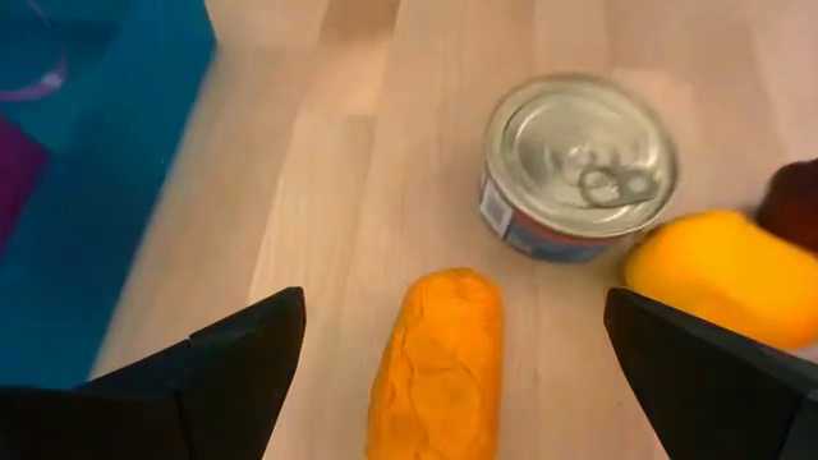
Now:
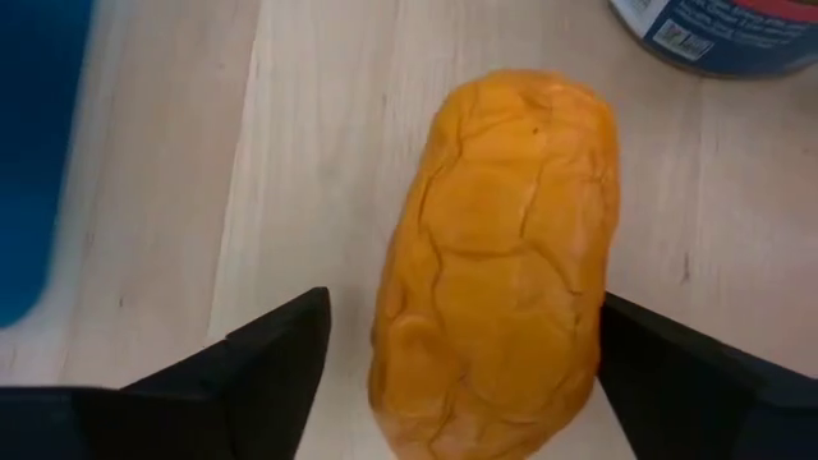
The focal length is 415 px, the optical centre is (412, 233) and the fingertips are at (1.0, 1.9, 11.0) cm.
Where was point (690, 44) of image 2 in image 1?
[524, 245]
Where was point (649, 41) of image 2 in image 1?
[505, 240]
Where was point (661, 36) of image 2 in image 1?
[510, 239]
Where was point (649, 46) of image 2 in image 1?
[506, 242]
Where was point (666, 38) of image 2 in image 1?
[513, 240]
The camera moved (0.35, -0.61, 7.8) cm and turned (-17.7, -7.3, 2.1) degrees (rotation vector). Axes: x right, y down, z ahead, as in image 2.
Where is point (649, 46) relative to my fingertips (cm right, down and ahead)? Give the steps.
In image 1: (506, 242)
Lens distortion: small
With the camera's turn undone = (506, 242) rotated by (17.7, 7.3, -2.1) degrees = (567, 103)
Parallax in x = 567 − 649 = -82 px
Pixels from centre = 567 − 412 = 155 px
Depth = (focal length × move right − pixels from centre × move ahead) ÷ parallax = (415 × 0.35 − 155 × 7.8) ÷ (-82) = (145.25 − 1209) ÷ (-82) = -1063.75 ÷ (-82) = 13.0 cm
Right of the camera ≈ 7.6 cm
Down from the camera ≈ -5.9 cm
Offset = (right, down, depth) − fingertips = (7.6, -5.9, 13.0) − (1.0, 1.9, 11.0) = (6.6, -7.8, 2.0) cm
Between the fingers? no
